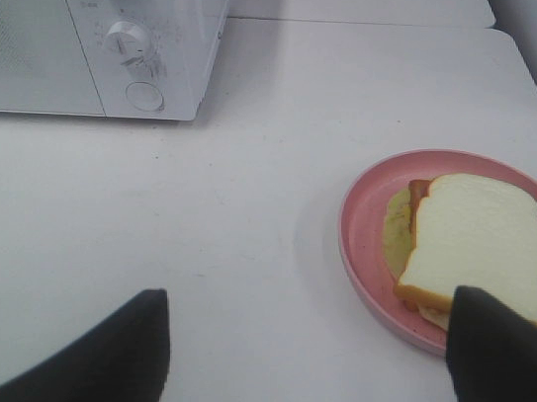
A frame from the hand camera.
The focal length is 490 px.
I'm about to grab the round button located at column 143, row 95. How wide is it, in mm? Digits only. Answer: 36
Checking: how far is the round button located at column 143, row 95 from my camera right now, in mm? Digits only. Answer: 497
